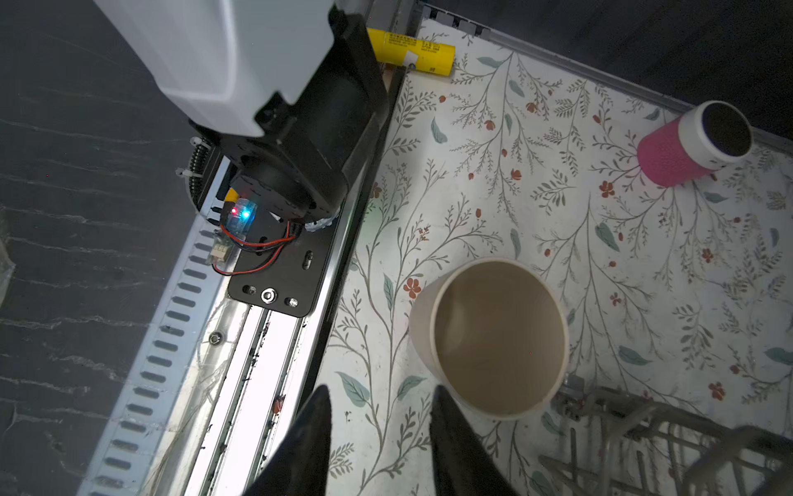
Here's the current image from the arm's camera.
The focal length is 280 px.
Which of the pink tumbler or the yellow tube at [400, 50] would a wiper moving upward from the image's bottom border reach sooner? the pink tumbler
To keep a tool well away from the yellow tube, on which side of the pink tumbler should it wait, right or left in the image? right
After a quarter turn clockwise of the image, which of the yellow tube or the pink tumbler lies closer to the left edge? the pink tumbler
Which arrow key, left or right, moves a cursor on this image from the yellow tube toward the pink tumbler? right
